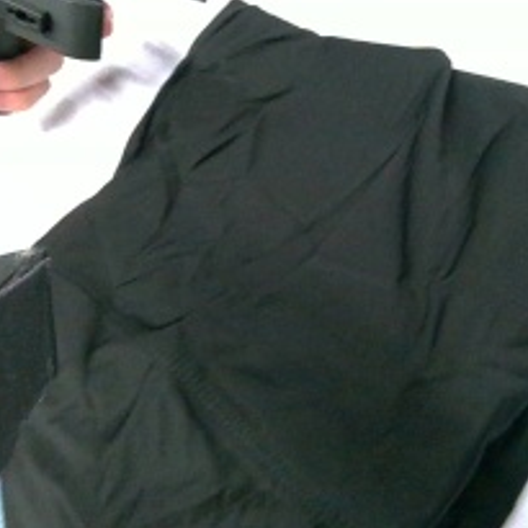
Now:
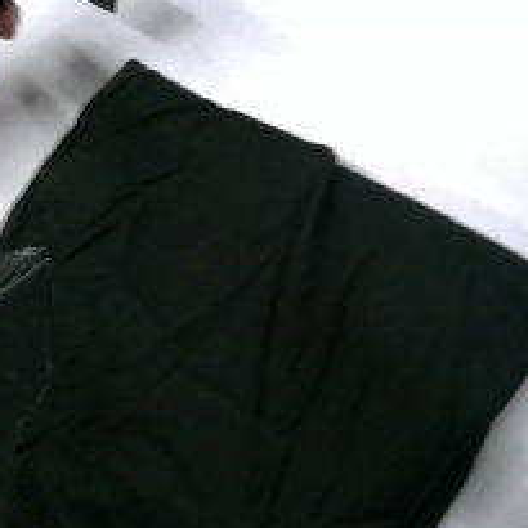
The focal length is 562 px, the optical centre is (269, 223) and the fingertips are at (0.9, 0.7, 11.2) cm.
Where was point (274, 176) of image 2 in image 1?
[390, 82]
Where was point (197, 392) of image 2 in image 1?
[338, 268]
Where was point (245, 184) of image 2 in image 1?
[362, 91]
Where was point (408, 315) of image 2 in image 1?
out of view
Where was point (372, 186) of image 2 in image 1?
[490, 81]
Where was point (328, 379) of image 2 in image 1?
[473, 240]
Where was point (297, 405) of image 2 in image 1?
[444, 264]
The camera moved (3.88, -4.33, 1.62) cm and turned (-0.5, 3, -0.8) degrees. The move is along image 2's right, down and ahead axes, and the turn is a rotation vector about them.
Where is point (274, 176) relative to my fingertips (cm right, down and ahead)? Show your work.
In image 1: (390, 82)
Lens distortion: small
Corrected for the turn = (390, 82) rotated by (0.5, -3, 0.8) degrees = (362, 80)
Disparity in y = 80 − 176 = -96 px
Pixels from centre = 80 − 223 = -143 px
Depth = (focal length × move down − pixels from centre × move ahead) / disparity = (562 × (-4.33) − (-143) × 1.62) / (-96) = (-2433.46 − (-231.66)) / (-96) = -2201.8 / (-96) = 22.9 cm
Right of the camera = (x − centre x) × depth / focal length = (274 − 269) × 22.9 / 562 = 0.2 cm
Down from the camera = (y − centre y) × depth / focal length = (176 − 223) × 22.9 / 562 = -1.9 cm
From the fingertips = (right, down, depth) − fingertips = (0.2, -1.9, 22.9) − (0.9, 0.7, 11.2) = (-0.7, -2.6, 11.7) cm
Is that point where the fingertips would close? no
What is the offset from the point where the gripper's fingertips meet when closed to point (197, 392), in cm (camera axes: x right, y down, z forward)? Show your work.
In image 1: (338, 268)
Lens distortion: small
Corrected for the turn = (338, 268) rotated by (0.5, -3, 0.8) degrees = (308, 264)
Disparity in y = 264 − 392 = -128 px
Pixels from centre = 264 − 223 = 41 px
Depth = (focal length × move down − pixels from centre × move ahead) / disparity = (562 × (-4.33) − 41 × 1.62) / (-128) = (-2433.46 − 66.42) / (-128) = -2499.88 / (-128) = 19.5 cm
Right of the camera = (x − centre x) × depth / focal length = (197 − 269) × 19.5 / 562 = -2.5 cm
Down from the camera = (y − centre y) × depth / focal length = (392 − 223) × 19.5 / 562 = 5.9 cm
From the fingertips = (right, down, depth) − fingertips = (-2.5, 5.9, 19.5) − (0.9, 0.7, 11.2) = (-3.4, 5.2, 8.3) cm
Is that point where the fingertips would close? no
